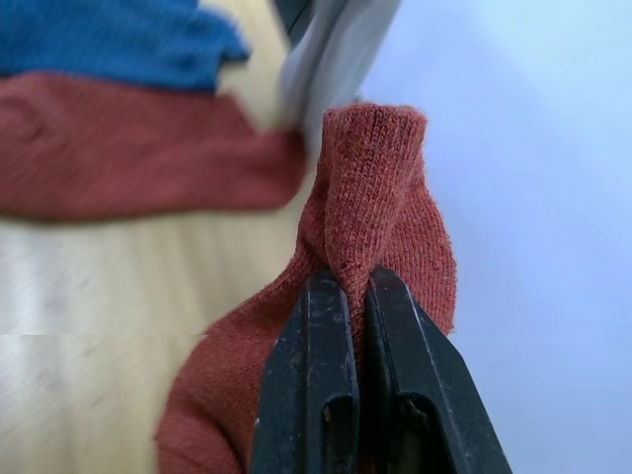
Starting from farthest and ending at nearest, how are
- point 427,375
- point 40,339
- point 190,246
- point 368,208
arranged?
point 190,246 > point 40,339 > point 368,208 > point 427,375

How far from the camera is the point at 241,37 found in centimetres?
30.2

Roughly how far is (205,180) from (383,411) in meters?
0.201

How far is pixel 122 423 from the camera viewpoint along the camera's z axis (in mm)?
165

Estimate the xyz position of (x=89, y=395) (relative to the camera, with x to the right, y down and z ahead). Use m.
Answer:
(-0.098, 0.070, 0.164)

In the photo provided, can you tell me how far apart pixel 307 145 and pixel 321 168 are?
17.5 cm

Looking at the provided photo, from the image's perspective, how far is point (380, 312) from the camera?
0.236 ft

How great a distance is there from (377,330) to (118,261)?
0.168 m

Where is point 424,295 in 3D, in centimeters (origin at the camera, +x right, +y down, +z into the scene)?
(2.7, 1.6, 9.7)

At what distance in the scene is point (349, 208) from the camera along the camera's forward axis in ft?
0.285

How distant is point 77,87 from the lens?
8.34 inches

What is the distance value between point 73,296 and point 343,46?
0.191 metres

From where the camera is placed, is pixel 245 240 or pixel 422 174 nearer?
pixel 422 174

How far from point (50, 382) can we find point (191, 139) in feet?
0.496

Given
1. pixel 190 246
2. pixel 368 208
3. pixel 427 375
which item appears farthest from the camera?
pixel 190 246

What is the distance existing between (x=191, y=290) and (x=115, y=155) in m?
0.084

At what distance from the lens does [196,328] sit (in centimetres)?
20.0

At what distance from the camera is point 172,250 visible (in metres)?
0.212

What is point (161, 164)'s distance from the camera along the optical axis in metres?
0.225

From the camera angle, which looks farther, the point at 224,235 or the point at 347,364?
the point at 224,235

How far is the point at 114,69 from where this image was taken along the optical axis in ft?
0.764

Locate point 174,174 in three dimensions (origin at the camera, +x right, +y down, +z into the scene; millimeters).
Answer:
(-84, -34, 228)

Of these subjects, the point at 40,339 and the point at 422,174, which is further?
the point at 40,339
